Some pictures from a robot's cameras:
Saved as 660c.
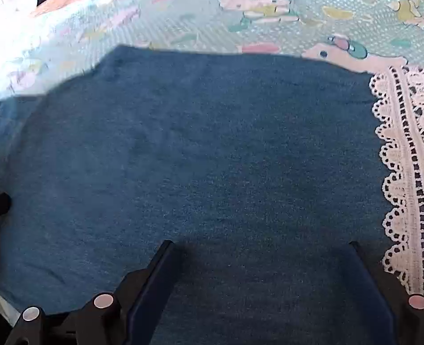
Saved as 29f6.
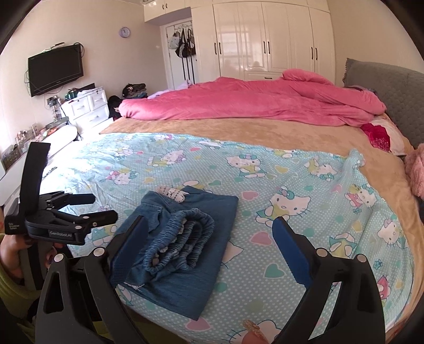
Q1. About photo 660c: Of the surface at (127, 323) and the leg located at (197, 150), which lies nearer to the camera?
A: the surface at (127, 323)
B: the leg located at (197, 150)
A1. A

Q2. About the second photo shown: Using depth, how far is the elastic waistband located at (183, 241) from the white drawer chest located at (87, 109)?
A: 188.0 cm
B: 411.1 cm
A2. A

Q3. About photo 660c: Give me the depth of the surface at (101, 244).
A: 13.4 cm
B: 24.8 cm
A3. A

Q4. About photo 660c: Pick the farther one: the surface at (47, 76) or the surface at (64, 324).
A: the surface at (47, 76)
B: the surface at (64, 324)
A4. A

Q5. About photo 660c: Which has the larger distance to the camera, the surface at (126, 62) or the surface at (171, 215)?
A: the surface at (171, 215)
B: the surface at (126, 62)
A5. B

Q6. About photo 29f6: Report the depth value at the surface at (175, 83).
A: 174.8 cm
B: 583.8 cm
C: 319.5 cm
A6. C

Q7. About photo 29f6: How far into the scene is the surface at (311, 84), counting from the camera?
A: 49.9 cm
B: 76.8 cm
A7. B

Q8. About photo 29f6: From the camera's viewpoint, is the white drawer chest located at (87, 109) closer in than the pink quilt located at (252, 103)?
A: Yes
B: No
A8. B

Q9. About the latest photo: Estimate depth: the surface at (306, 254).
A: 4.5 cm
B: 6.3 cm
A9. B

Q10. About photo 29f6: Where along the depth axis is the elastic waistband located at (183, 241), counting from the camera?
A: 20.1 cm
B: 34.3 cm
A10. A

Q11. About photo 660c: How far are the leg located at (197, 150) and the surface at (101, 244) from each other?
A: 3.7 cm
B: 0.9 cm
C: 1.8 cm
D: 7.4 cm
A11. D

